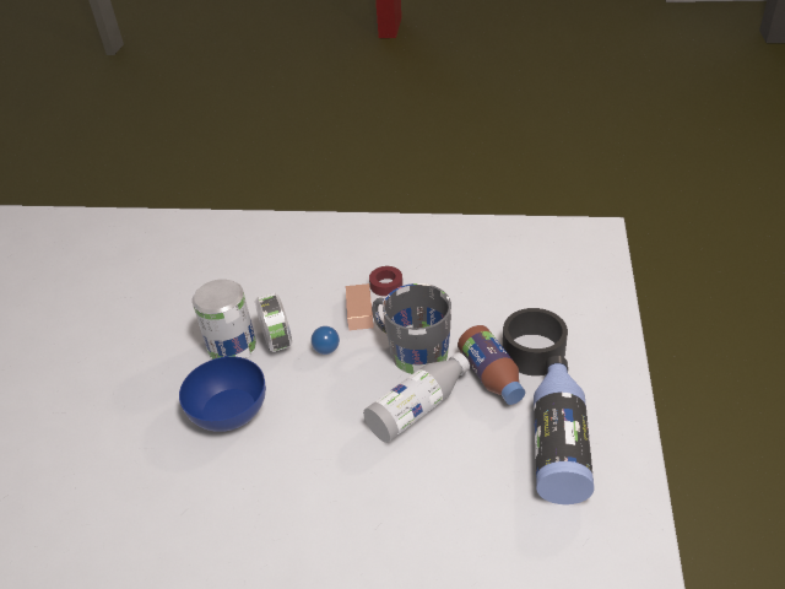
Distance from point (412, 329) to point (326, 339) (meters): 0.15 metres
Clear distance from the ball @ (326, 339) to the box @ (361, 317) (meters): 0.03 metres
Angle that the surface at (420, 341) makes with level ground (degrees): 87°
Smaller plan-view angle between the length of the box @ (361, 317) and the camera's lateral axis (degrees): 85°
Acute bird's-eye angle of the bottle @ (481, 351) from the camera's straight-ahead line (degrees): 20°
